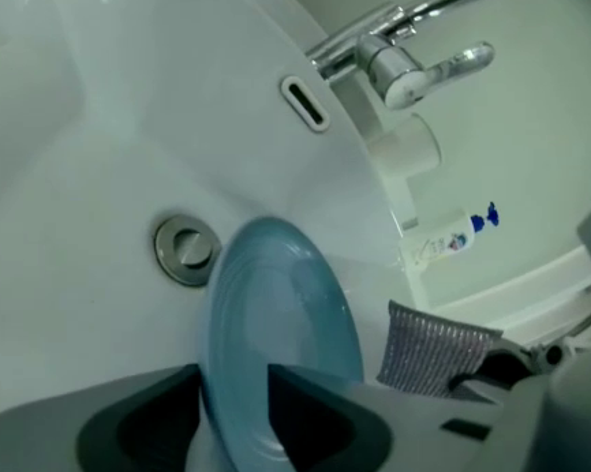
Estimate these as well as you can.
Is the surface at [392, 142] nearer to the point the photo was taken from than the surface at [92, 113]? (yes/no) no
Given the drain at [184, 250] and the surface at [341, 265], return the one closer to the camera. the drain at [184, 250]
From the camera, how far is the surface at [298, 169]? 198 millimetres
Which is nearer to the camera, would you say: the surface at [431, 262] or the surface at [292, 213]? the surface at [292, 213]
